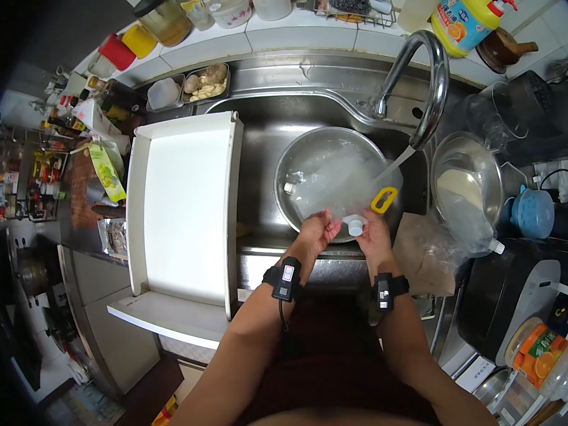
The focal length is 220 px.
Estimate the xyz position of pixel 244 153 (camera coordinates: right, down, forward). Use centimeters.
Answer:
(-13.7, -20.1, 71.5)

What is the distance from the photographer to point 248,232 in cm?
72.3

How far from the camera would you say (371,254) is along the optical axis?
408mm

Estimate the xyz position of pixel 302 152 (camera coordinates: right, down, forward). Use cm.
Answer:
(5.0, -17.1, 60.8)

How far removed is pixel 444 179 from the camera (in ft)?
1.379

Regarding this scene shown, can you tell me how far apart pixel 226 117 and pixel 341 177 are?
1.095 ft

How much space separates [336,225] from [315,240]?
0.080 metres

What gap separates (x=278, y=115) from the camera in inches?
25.17

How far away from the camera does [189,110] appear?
52.1cm

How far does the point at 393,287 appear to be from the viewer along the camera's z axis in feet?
1.085

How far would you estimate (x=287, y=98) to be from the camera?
511mm

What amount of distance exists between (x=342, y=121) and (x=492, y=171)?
0.449m

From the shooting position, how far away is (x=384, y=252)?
0.389 m

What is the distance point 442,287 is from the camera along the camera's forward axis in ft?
1.386

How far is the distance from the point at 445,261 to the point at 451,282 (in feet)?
0.213

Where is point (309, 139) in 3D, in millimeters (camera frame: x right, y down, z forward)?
(67, -201, 578)

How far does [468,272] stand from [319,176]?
490 millimetres
